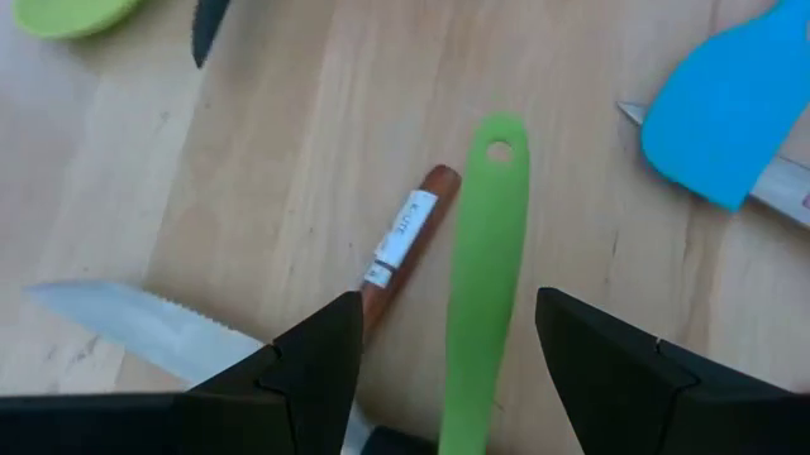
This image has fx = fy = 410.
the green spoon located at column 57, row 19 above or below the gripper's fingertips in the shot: Above.
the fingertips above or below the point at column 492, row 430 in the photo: Above.
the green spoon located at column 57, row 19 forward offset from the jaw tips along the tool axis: 9 cm.
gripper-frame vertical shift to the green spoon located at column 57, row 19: Up 8 cm.
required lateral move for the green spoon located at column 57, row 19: Left.
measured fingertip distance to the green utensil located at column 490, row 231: 2 cm.
